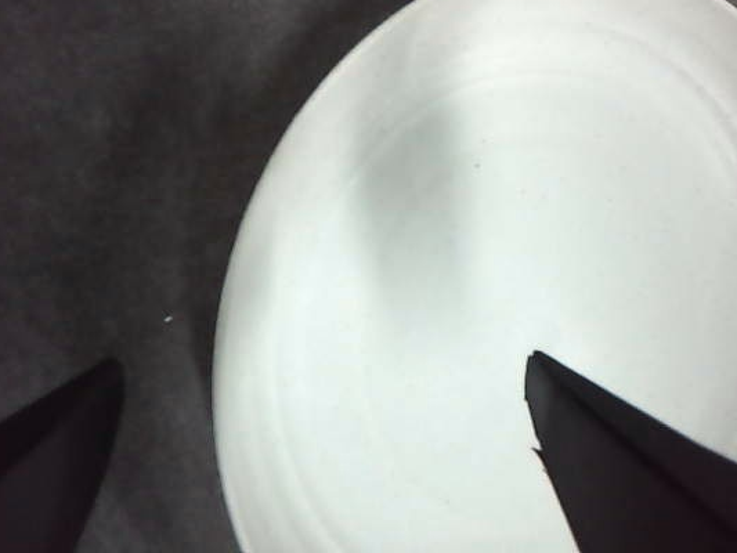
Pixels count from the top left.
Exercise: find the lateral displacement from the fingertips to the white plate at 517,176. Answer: It comes to 5.4 centimeters right.
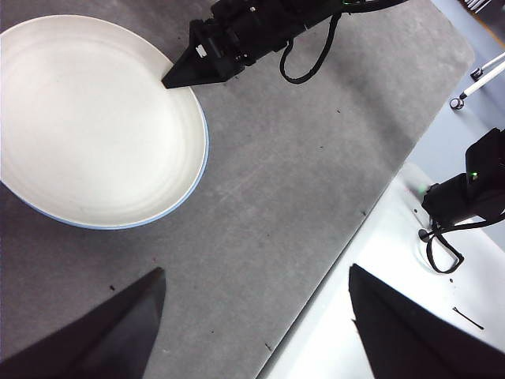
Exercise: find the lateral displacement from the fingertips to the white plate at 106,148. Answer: It comes to 14.1 centimeters left.
